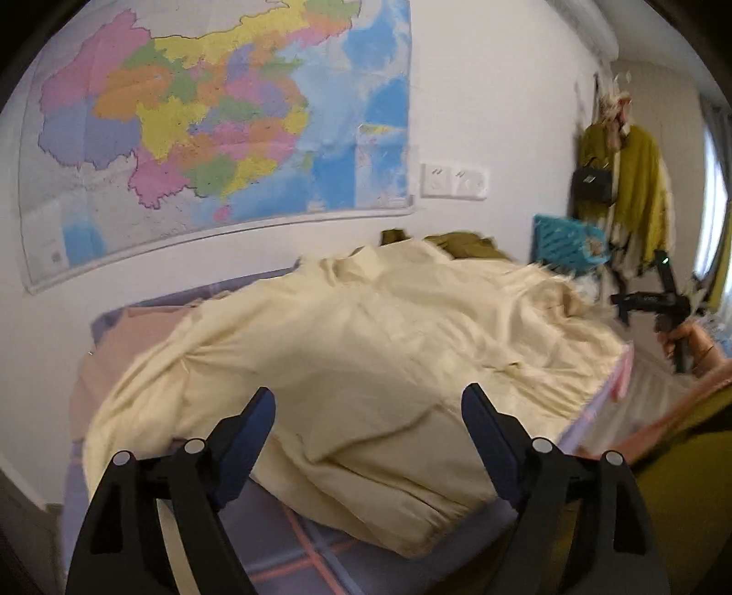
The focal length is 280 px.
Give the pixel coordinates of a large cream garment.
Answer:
(366, 348)

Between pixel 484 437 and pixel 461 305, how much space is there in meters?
0.375

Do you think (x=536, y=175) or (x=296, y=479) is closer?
(x=296, y=479)

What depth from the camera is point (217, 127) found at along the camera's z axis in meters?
0.351

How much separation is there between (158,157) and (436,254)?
0.545 m

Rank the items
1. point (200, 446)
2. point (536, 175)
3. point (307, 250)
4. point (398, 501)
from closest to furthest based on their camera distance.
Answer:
point (200, 446) → point (398, 501) → point (307, 250) → point (536, 175)

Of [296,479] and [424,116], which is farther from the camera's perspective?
[424,116]

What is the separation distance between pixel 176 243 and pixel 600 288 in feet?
4.144

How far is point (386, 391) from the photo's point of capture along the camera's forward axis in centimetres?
23.2

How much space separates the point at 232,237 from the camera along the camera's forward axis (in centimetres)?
45.4

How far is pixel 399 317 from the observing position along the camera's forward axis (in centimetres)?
42.5

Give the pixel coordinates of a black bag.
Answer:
(593,182)

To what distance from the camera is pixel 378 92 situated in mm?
434

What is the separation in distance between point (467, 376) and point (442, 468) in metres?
0.148

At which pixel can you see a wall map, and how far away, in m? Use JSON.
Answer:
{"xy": [206, 127], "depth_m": 0.342}

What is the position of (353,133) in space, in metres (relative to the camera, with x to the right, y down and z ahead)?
(-0.024, -0.356, 0.467)

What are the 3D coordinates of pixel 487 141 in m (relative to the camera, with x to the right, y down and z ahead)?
(0.328, -0.474, 0.605)

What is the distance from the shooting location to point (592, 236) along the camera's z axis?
28.95 inches

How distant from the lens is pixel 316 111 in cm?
41.2

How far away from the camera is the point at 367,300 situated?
450 mm
